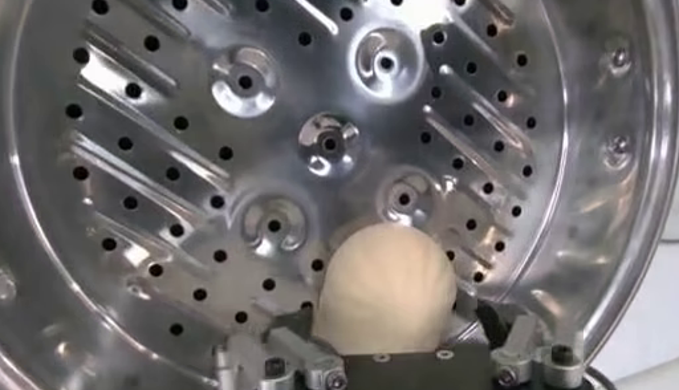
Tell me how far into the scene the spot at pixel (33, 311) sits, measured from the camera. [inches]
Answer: 7.0 in
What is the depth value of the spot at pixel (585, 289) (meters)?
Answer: 0.215 m
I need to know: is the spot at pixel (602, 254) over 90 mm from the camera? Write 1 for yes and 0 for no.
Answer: 1
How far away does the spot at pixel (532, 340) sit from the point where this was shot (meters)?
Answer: 0.159 m
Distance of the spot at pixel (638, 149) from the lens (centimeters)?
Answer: 19.3 cm
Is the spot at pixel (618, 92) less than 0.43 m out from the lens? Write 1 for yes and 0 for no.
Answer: 1
